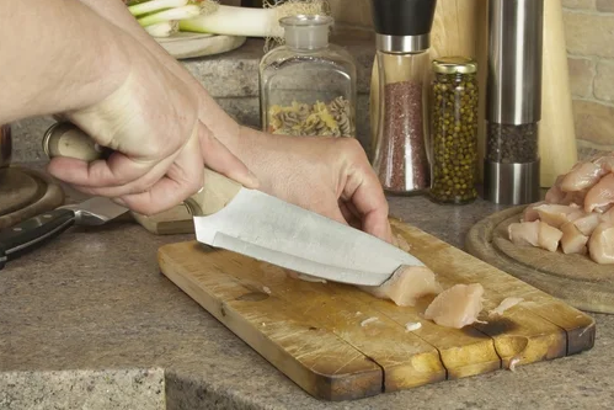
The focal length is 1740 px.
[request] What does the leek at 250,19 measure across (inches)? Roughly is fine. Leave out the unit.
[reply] 1
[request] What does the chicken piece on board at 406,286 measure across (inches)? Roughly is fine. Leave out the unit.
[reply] 1
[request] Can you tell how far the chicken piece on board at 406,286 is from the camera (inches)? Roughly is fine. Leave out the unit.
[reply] 50
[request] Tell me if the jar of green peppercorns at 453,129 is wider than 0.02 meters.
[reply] yes
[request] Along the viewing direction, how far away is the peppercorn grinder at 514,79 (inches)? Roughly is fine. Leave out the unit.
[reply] 59
